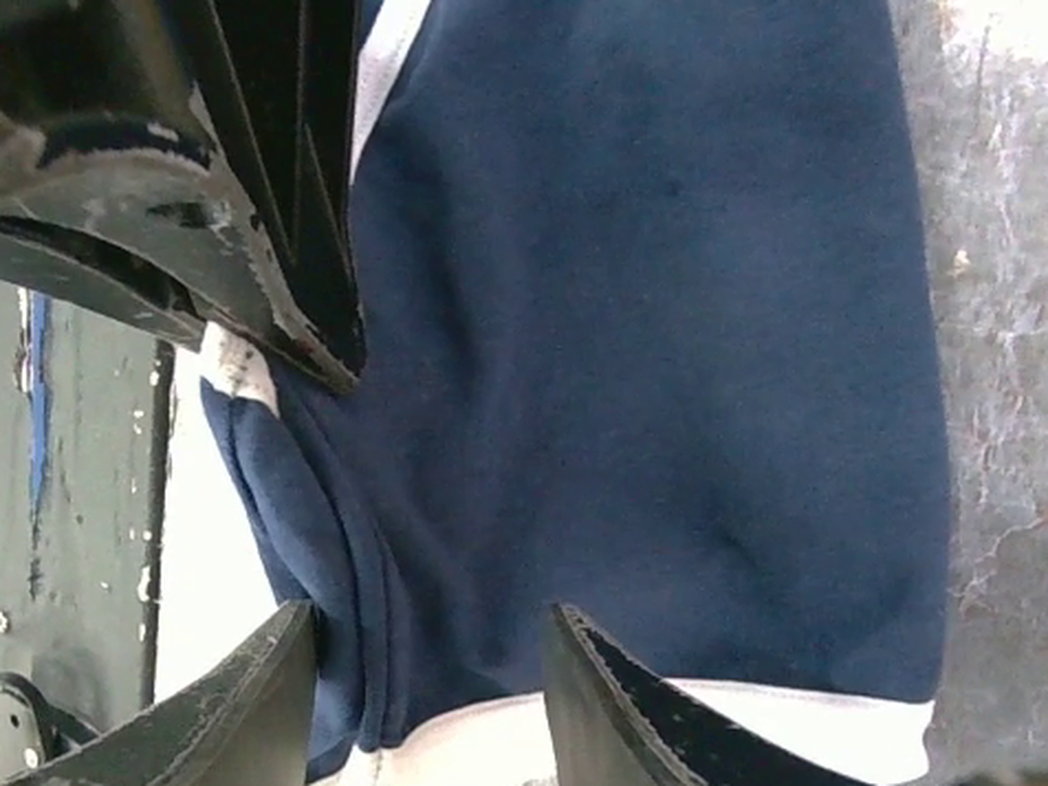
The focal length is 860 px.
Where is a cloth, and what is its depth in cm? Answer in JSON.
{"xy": [646, 404], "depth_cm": 16.7}
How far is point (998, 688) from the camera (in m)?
0.155
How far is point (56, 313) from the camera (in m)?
0.291
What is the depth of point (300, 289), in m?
0.128
